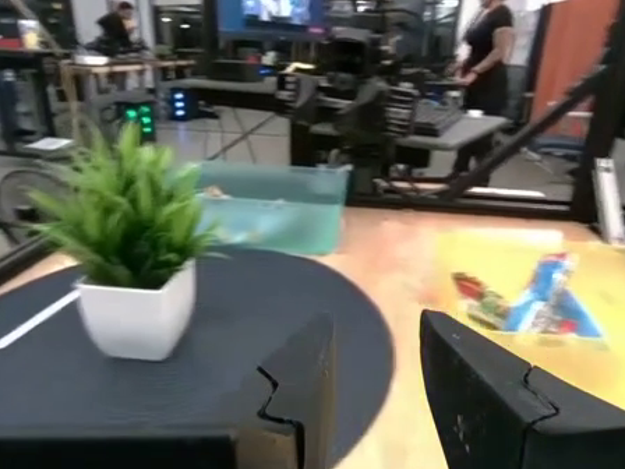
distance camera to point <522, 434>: 0.058 meters.
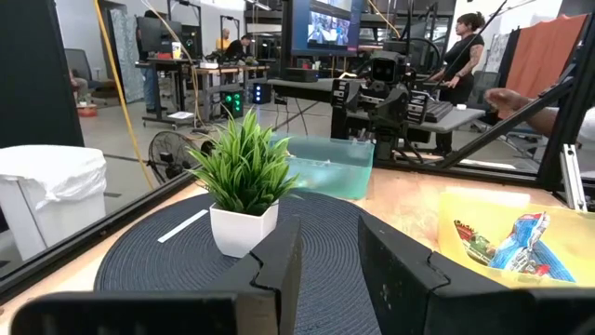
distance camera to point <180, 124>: 3.827 meters.
